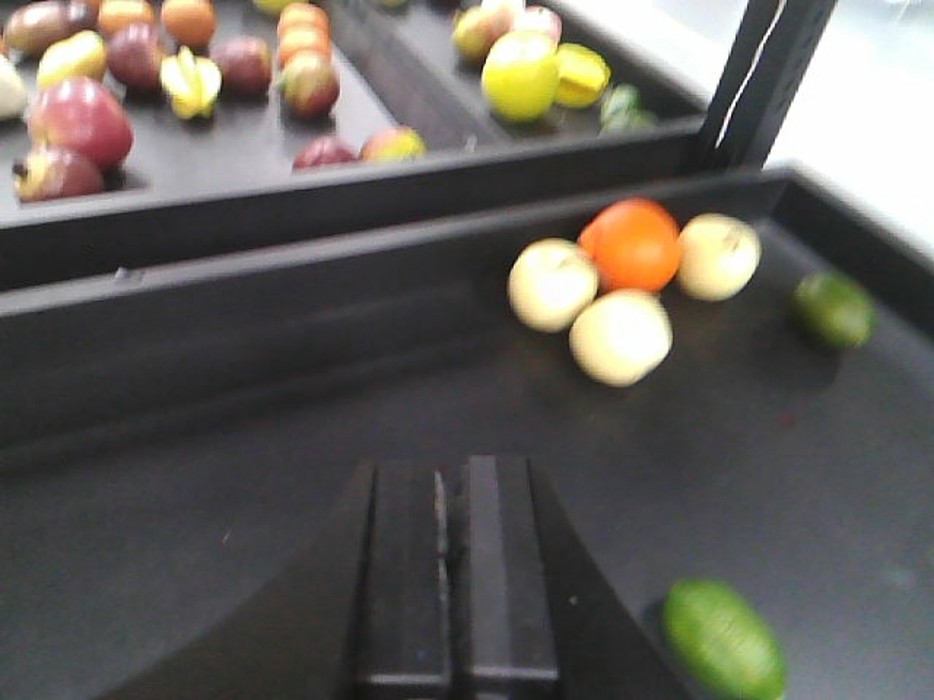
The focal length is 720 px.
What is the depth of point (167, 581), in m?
0.47
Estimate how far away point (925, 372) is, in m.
0.71
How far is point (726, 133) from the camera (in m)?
0.86
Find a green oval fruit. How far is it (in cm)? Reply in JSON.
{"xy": [727, 648], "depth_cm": 43.4}
